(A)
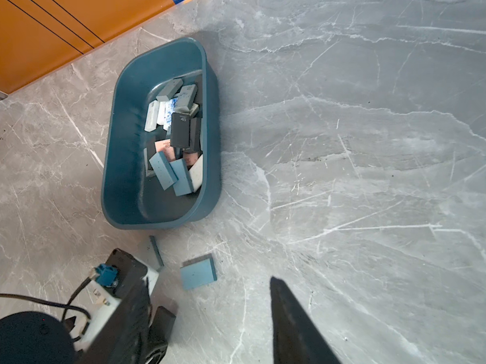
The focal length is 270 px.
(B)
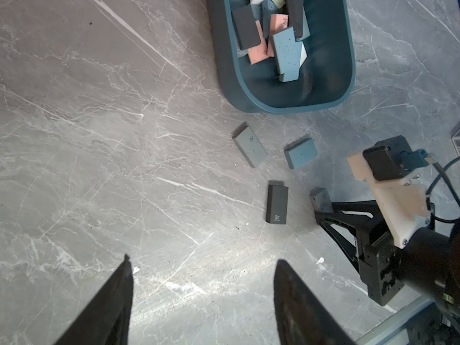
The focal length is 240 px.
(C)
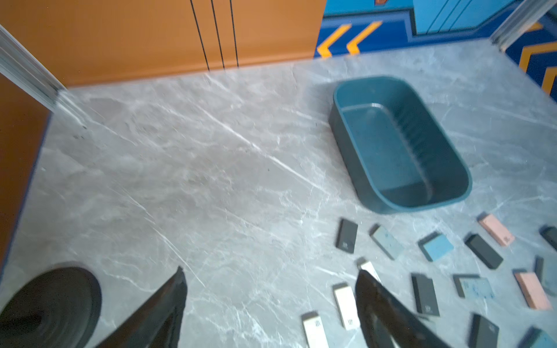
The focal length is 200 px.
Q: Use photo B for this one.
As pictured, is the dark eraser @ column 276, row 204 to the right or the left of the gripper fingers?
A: right
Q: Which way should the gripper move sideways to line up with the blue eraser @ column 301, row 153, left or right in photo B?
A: right
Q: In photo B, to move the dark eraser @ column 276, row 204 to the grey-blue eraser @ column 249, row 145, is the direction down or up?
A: up
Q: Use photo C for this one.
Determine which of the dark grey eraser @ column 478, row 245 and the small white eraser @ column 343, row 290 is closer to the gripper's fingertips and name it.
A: small white eraser
